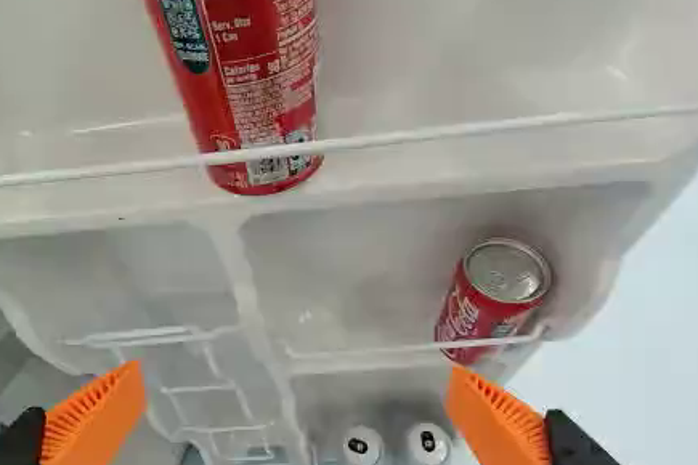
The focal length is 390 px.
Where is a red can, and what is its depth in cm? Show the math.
Position in the image: (238, 39)
Endpoints: (151, 20), (315, 11)
Size in the image = sqrt((315 - 151)^2 + (20 - 11)^2) = 164 px
True size: about 5.2 cm
Distance = focal length * true size / size in the image = 390 * 5.2 / 164 = 12.4 cm
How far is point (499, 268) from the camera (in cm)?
26.2
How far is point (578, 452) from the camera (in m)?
0.12
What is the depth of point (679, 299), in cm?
77.1
